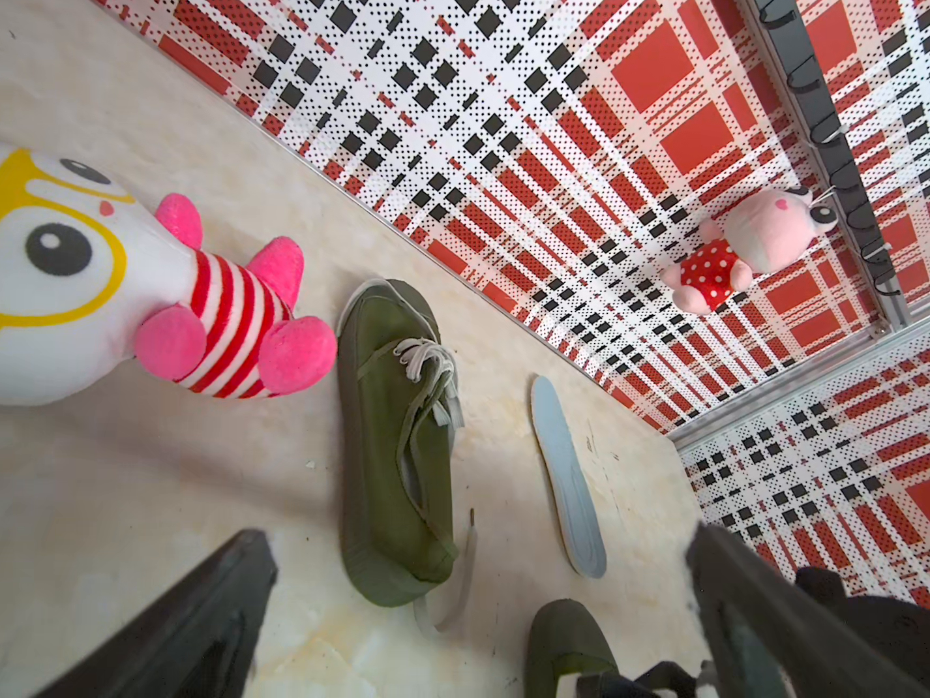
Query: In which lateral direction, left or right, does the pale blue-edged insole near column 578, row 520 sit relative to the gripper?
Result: right
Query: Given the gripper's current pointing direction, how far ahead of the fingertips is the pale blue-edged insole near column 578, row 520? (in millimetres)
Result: 272
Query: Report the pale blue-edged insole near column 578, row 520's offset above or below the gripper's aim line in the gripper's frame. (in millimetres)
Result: 335 down
